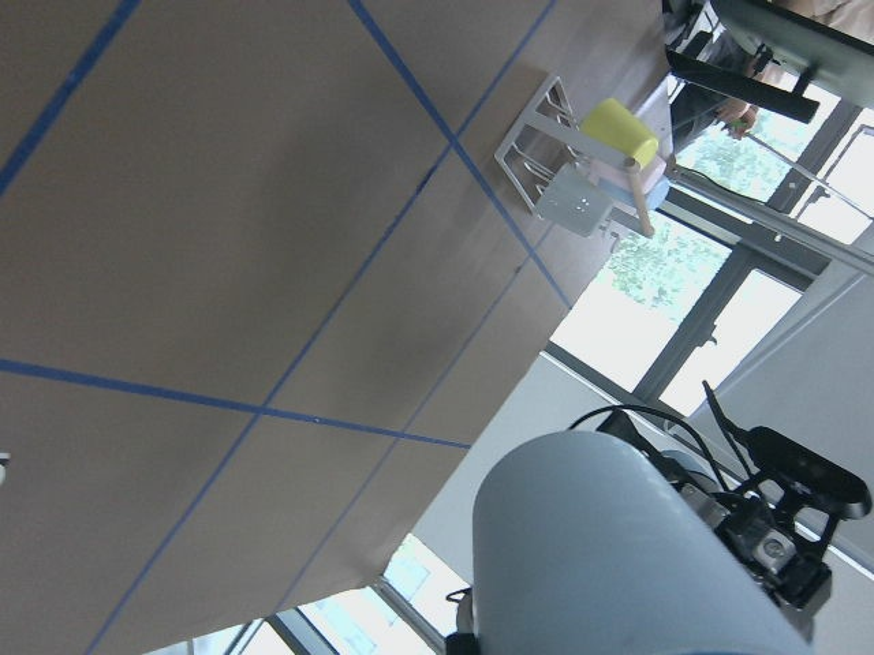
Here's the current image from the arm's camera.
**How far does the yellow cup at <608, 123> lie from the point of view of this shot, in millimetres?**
I'd say 802 mm.

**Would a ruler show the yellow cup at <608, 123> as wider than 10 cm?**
Nope.

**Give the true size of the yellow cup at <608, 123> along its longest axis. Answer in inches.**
I'd put the yellow cup at <608, 123> at 3.8 in.

